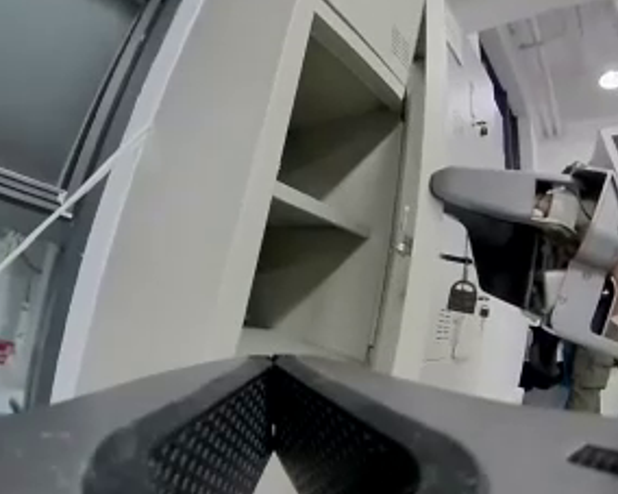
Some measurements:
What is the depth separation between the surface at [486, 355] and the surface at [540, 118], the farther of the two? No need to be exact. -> about 4.73 meters
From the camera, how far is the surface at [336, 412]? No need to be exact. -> about 0.08 meters
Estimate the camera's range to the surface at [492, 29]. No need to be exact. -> about 3.73 meters
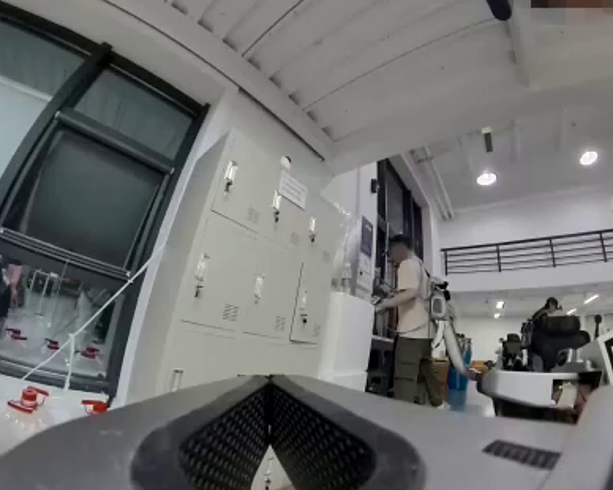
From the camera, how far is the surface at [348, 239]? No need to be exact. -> about 1.83 meters
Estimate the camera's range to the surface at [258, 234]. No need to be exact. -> about 1.10 meters
